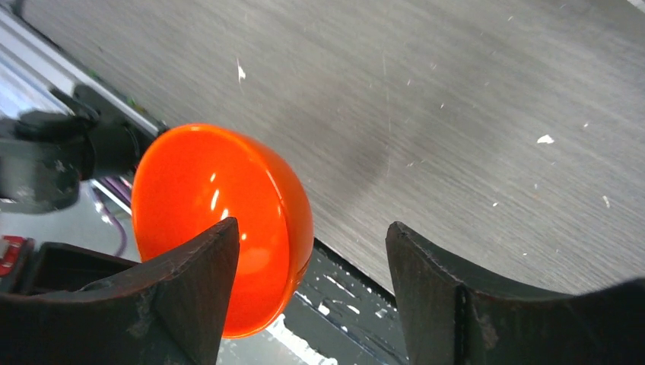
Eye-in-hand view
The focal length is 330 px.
1. Identify whichever of point <252, 284> and point <151, 265> lies farther from the camera.
(1) point <252, 284> (2) point <151, 265>
(1) point <252, 284>
2. what's the real distance point <151, 265> to point <109, 40>
(1) 21.2 cm (2) 40.3 cm
(2) 40.3 cm
3. Guess how far point <225, 203> is from the lens.
(1) 9.5 cm (2) 19.4 cm (3) 39.7 cm
(2) 19.4 cm
4. Depth of point <109, 40> from the viewer?
(1) 24.4 cm (2) 38.1 cm (3) 10.0 cm (4) 15.6 cm
(2) 38.1 cm
